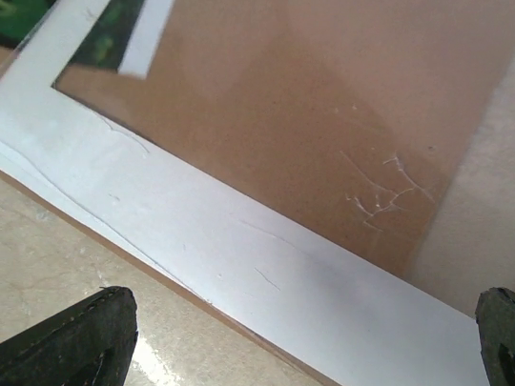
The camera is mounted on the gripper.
1. Say the move that gets the fingers lined up with the brown backing board at (323,81).
Right 0.8cm, up 3.2cm.
2. how much further does the gripper need to advance to be level with the brown backing board at (323,81)
About 12.6cm.
